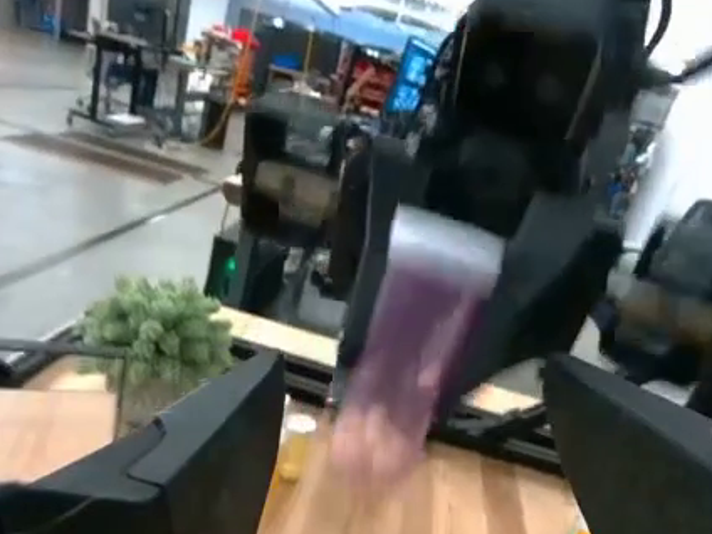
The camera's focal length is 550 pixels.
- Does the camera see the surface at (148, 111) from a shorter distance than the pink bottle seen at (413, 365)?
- No.
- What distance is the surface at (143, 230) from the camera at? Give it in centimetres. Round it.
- 333cm.
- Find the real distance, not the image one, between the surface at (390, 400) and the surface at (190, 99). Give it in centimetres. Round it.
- 566cm.
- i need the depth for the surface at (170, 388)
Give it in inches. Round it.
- 20in.
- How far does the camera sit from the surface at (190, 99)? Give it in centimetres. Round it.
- 532cm.
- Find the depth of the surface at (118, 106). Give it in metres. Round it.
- 5.38m.
